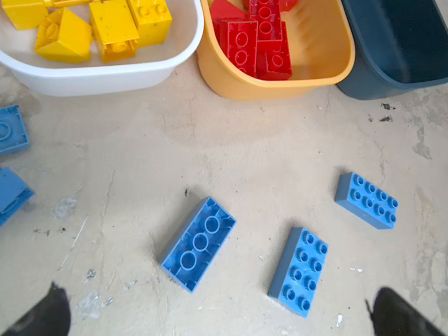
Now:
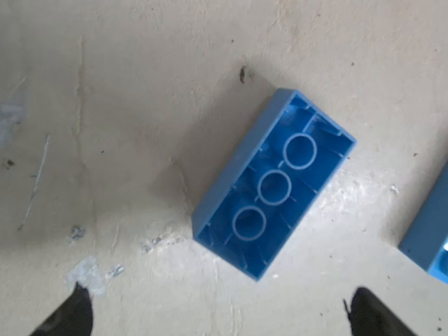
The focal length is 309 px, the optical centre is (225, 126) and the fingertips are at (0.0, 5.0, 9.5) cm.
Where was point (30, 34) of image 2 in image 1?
[89, 166]
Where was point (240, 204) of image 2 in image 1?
[184, 250]
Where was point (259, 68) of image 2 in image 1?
[194, 190]
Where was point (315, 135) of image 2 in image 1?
[218, 218]
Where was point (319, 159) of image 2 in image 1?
[221, 229]
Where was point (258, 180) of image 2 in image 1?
[192, 238]
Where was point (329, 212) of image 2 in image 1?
[229, 267]
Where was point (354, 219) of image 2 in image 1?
[242, 274]
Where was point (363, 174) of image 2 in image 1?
[245, 248]
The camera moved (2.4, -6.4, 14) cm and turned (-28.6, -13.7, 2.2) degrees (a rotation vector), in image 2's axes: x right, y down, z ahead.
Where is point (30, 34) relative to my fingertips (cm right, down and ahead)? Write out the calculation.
Same point in image 1: (89, 166)
Lens distortion: small
With the camera's turn undone = (89, 166) rotated by (28.6, 13.7, -2.2) degrees = (165, 12)
Shift in x = 165 - 30 = 135 px
Pixels from centre = 165 - 225 = -60 px
Depth = (focal length × move right - pixels from centre × move ahead) / shift = (309 × 2.4 - (-60) × 14) / 135 = (741.6 - (-840)) / 135 = 1581.6 / 135 = 11.7 cm
Right of the camera ≈ -7.4 cm
Down from the camera ≈ -3.3 cm
Offset = (right, down, depth) - fingertips = (-7.4, -3.3, 11.7) - (0.0, 5.0, 9.5) = (-7.4, -8.3, 2.2) cm
Is that point where the fingertips would close? no
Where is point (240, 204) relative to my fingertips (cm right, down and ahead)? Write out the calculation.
Same point in image 1: (184, 250)
Lens distortion: small
With the camera's turn undone = (184, 250) rotated by (28.6, 13.7, -2.2) degrees = (262, 89)
Shift in y = 89 - 204 = -115 px
Pixels from centre = 89 - 126 = -37 px
Depth = (focal length × move down - pixels from centre × move ahead) / shift = (309 × (-6.4) - (-37) × 14) / (-115) = (-1977.6 - (-518)) / (-115) = -1459.6 / (-115) = 12.7 cm
Right of the camera ≈ 0.6 cm
Down from the camera ≈ 3.0 cm
Offset = (right, down, depth) - fingertips = (0.6, 3.0, 12.7) - (0.0, 5.0, 9.5) = (0.6, -2.0, 3.2) cm
Is that point where the fingertips would close? no
